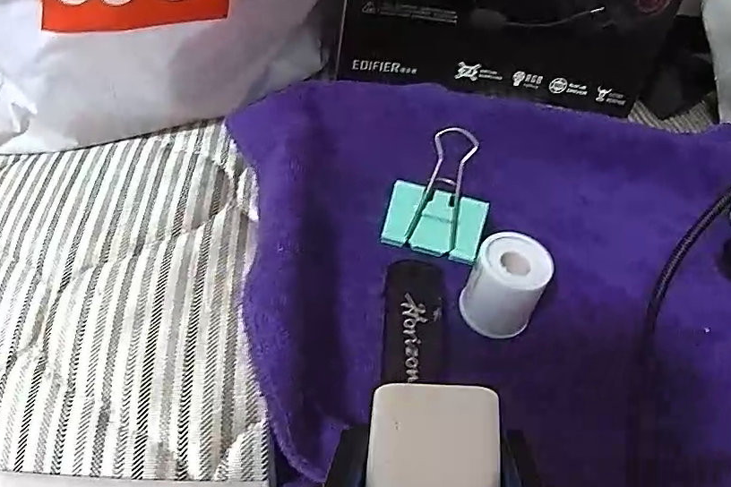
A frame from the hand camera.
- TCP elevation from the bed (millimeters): 56
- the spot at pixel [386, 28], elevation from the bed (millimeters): 42
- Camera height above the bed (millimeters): 179
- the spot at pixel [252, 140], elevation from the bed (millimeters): 26
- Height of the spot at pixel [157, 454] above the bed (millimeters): 0
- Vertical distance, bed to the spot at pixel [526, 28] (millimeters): 54
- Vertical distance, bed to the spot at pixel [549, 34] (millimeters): 54
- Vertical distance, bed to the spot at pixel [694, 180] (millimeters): 19
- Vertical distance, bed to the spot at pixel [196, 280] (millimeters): 0
